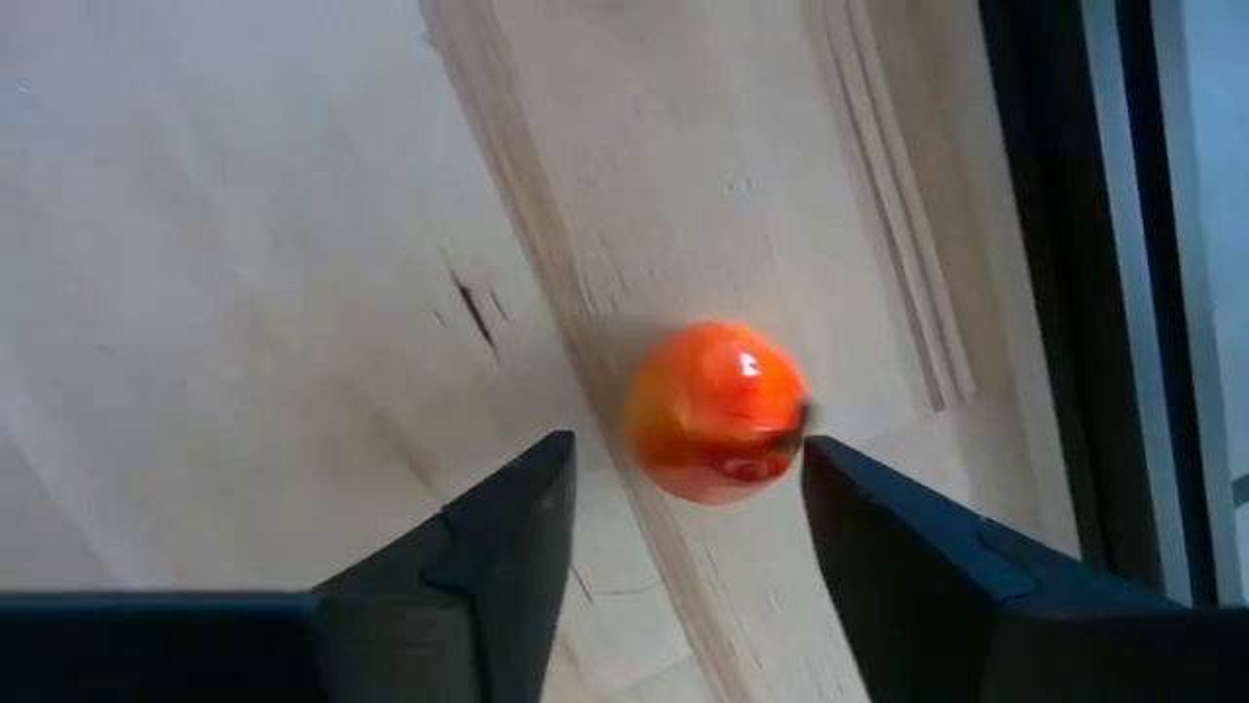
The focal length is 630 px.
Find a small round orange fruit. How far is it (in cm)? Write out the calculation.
Pixel: (713, 409)
Endpoints: (696, 502), (738, 322)
Span in pixels = √((738 - 696)² + (502 - 322)²) = 185 px
Real span ≈ 3.4 cm
Distance = focal length × real span / span in pixels = 630 × 3.4 / 185 = 11.6 cm
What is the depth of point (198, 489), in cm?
11.0
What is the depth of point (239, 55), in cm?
9.6
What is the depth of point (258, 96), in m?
0.098
